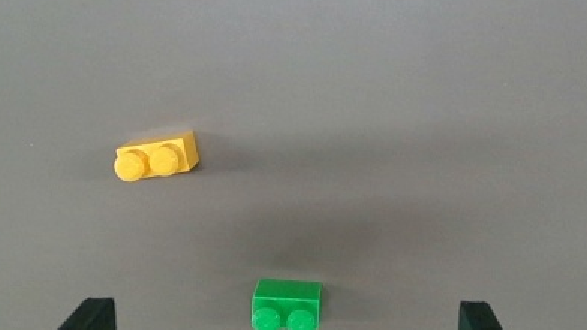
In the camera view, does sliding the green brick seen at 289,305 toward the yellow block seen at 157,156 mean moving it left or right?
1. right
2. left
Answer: 2.
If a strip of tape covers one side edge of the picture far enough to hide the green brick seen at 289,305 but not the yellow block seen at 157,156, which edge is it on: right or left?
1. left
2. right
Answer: 2.
